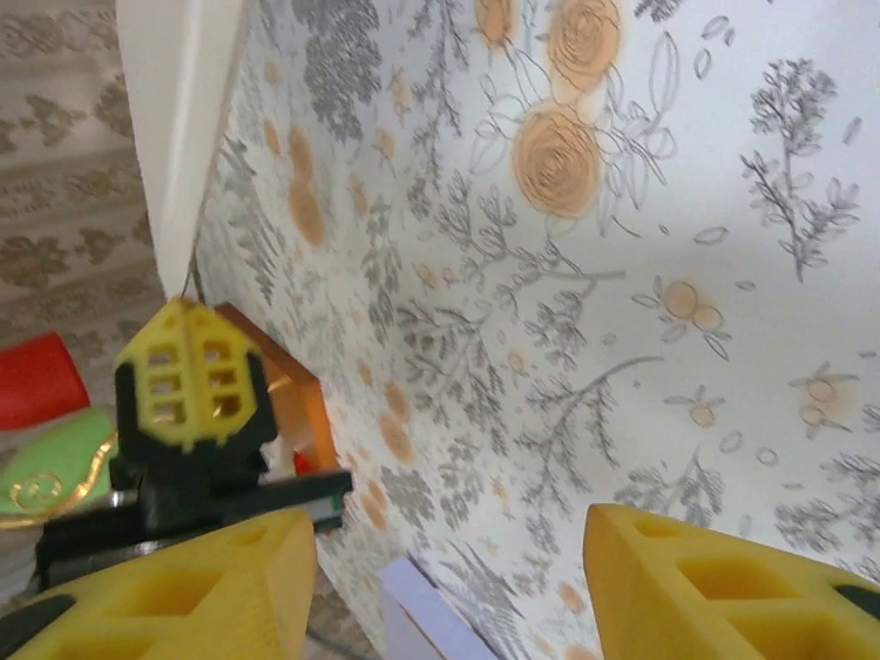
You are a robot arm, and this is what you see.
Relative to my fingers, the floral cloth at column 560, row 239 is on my right.
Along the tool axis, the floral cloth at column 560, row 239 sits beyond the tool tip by 13 centimeters.
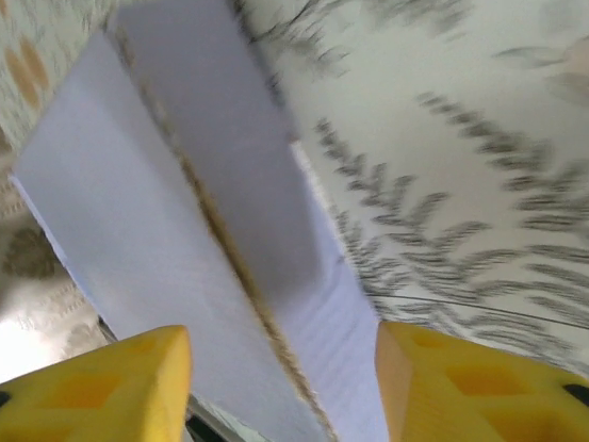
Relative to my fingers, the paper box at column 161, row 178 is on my left.
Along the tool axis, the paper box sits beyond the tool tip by 2 centimeters.
